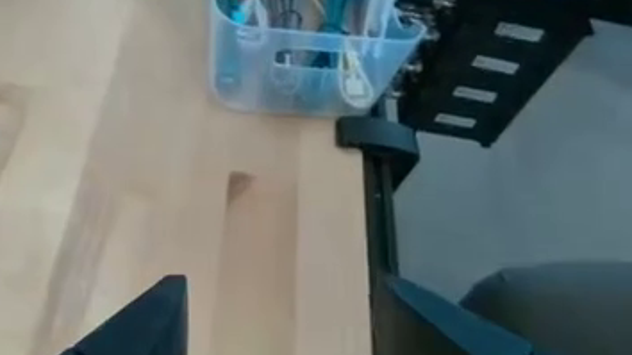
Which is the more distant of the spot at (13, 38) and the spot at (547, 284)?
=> spot at (547, 284)
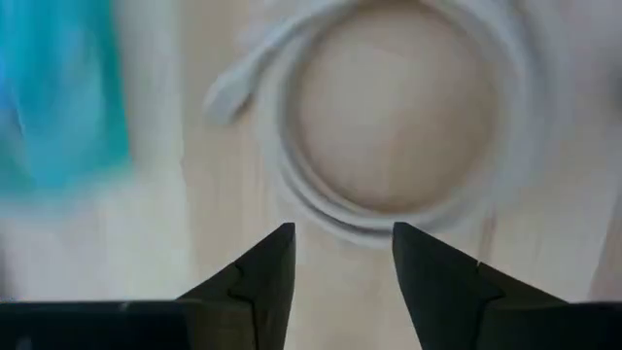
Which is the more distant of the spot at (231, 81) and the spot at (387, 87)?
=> spot at (231, 81)
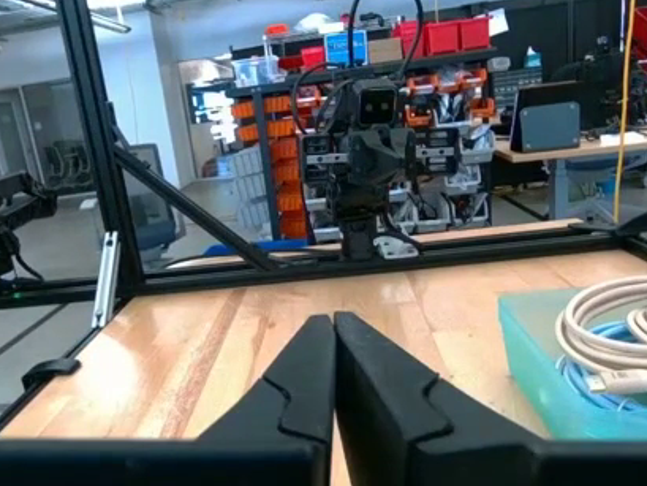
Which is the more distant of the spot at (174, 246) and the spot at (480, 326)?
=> spot at (174, 246)
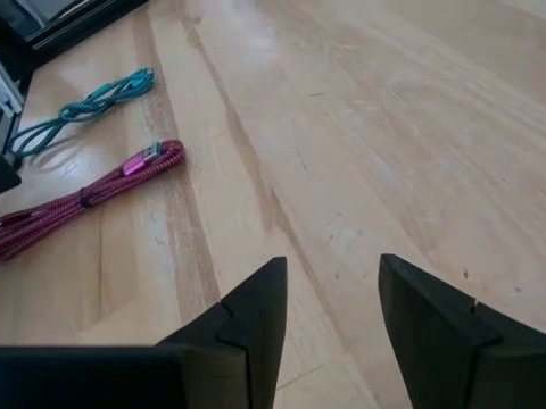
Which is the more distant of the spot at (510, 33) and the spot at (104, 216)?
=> spot at (104, 216)
